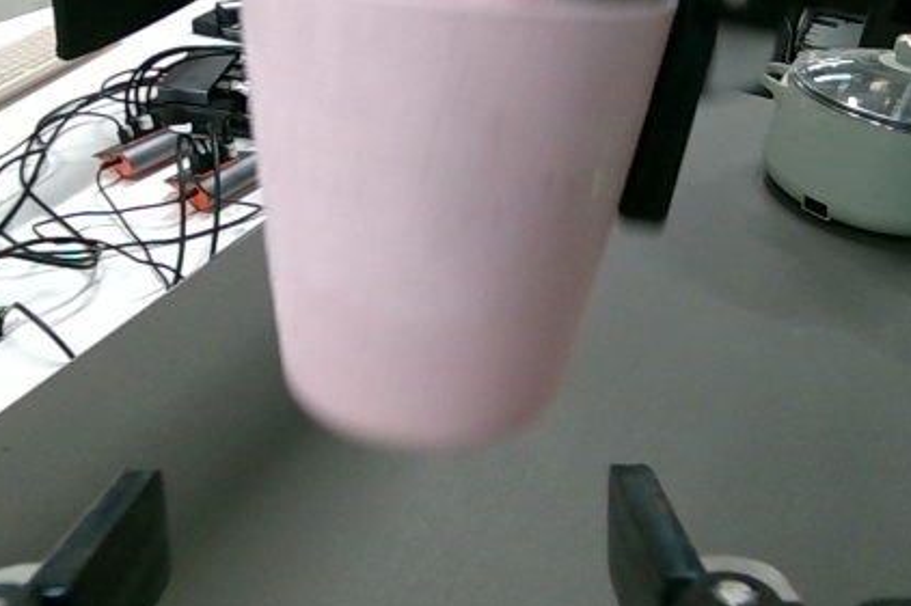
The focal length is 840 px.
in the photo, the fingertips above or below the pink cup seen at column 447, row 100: below
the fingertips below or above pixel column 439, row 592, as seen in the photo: above
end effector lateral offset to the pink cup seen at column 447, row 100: right by 1 cm
